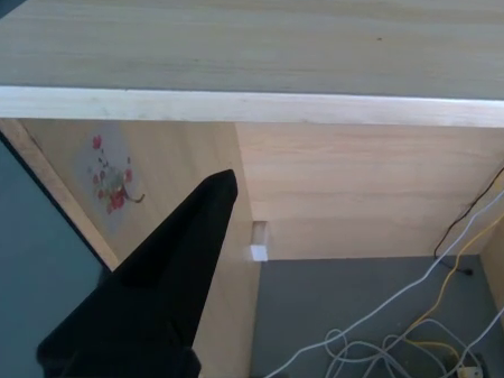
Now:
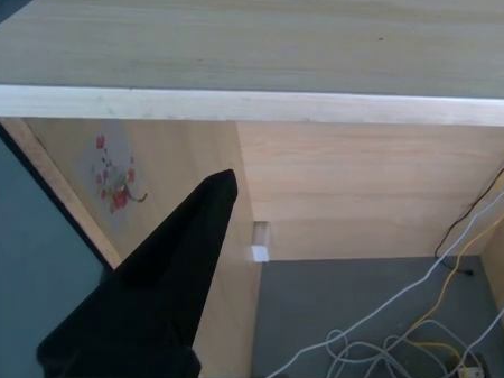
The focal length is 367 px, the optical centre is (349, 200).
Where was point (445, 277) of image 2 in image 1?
[444, 276]
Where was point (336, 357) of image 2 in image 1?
[335, 356]
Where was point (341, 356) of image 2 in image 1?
[339, 355]
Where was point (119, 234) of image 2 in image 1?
[116, 235]
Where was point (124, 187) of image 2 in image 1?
[121, 188]
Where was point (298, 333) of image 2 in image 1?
[297, 333]
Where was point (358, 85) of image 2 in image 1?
[356, 86]
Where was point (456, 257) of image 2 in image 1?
[455, 256]
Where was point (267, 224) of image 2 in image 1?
[266, 224]
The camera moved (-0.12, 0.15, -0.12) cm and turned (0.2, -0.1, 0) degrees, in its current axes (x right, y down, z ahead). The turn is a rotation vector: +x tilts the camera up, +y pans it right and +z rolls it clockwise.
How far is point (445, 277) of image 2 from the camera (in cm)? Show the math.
Same point in image 1: (444, 276)
Lens distortion: small
Without the rotation = (444, 276) rotated by (-0.2, 0.1, 0) degrees = (445, 277)
Shift in x = 445 - 445 = 0 px, too small to triangulate
Estimated depth ≈ 116.9 cm
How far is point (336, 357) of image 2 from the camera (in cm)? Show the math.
Same point in image 1: (335, 356)
Lens distortion: small
Without the rotation = (335, 356) rotated by (-0.2, 0.1, 0) degrees = (336, 358)
Shift in y = 358 - 357 = 1 px, too small to triangulate
Estimated depth ≈ 101.1 cm
